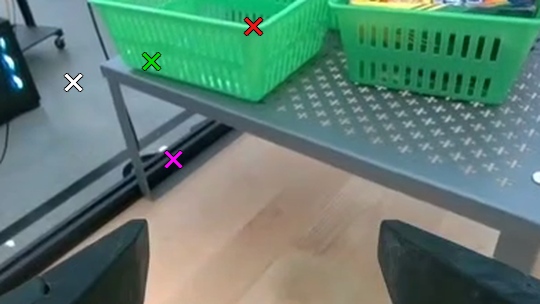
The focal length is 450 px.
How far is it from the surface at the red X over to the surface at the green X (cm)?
Best guess: 10.5 cm.
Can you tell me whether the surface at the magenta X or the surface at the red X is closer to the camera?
The surface at the red X is closest.
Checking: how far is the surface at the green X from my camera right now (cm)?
Around 31.9 cm.
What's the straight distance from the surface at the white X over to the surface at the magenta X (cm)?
I get 228.3 cm.
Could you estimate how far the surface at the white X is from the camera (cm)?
248.1 cm.
